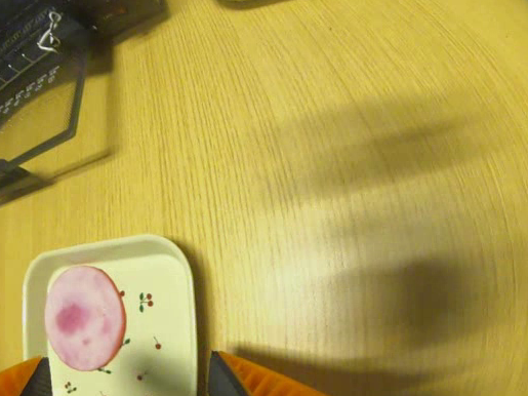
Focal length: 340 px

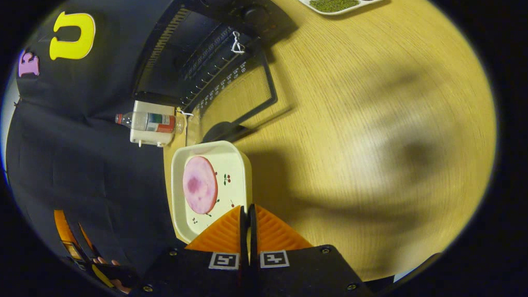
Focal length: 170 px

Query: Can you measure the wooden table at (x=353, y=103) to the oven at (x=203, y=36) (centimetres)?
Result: Approximately 35.9 cm
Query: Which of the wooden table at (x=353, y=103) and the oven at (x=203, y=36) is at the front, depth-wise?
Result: The wooden table
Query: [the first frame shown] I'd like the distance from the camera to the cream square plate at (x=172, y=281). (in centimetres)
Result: Approximately 16.5 cm
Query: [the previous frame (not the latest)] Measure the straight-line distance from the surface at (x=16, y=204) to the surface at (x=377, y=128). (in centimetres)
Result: Approximately 29.9 cm
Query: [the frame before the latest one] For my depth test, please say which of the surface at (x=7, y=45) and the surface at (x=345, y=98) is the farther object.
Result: The surface at (x=7, y=45)
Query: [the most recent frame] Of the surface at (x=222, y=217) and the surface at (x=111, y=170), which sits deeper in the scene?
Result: The surface at (x=111, y=170)
